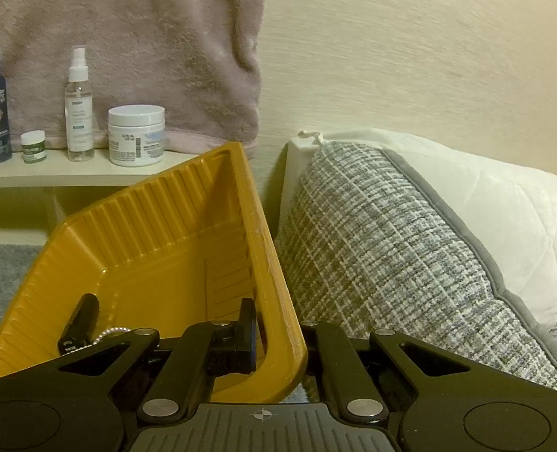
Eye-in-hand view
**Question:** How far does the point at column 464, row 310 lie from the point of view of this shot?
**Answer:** Roughly 0.180m

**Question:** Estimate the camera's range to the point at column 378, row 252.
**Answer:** Roughly 0.227m

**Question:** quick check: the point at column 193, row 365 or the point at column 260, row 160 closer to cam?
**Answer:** The point at column 193, row 365

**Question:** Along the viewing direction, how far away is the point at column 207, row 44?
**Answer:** Roughly 0.329m

